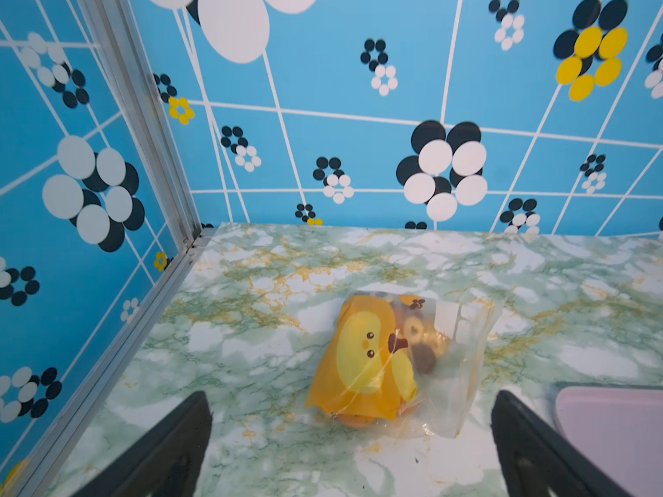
Q1. Does the bag at (x=387, y=358) lie left or right of the jaws?
A1. right

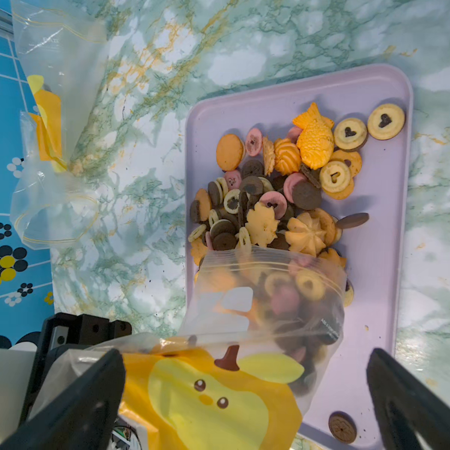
Q2. Does the lilac tray at (x=382, y=249) lie left or right of the jaws?
A2. right

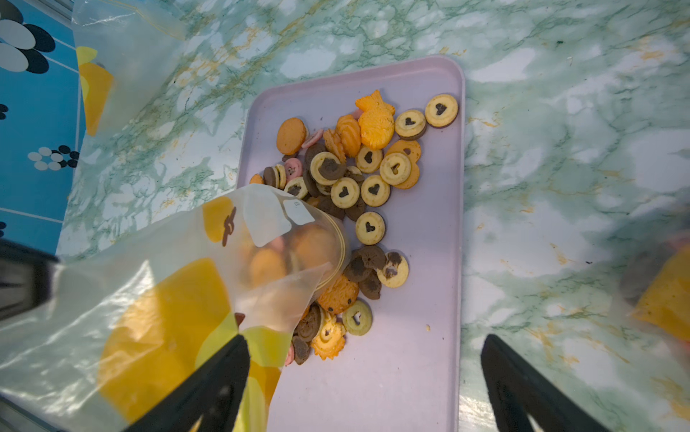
Q3. Does the tray at (x=410, y=373) lie left or right of the jaws?
A3. right

